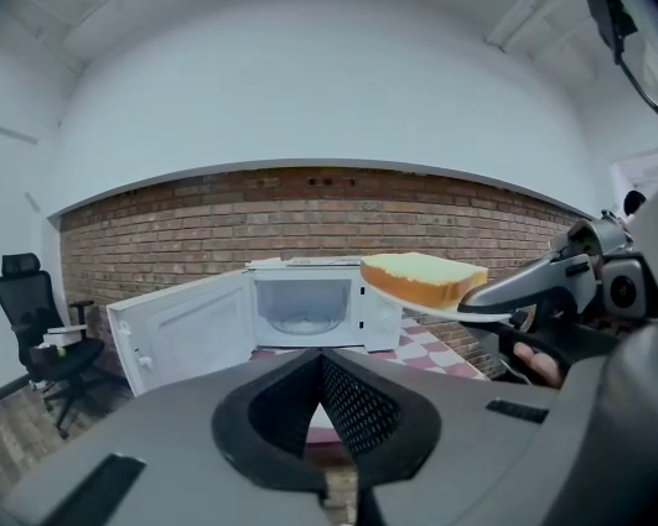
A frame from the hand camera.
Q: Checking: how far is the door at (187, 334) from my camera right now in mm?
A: About 261 millimeters.
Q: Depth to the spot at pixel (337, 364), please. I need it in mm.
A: About 88 millimeters.
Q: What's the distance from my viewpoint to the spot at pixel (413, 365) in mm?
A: About 453 millimeters.
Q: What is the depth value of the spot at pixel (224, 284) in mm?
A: About 380 millimeters.
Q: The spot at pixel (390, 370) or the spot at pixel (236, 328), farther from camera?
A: The spot at pixel (236, 328).
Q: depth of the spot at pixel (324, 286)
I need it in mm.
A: About 770 millimeters.
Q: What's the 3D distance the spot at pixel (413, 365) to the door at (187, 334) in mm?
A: About 529 millimeters.
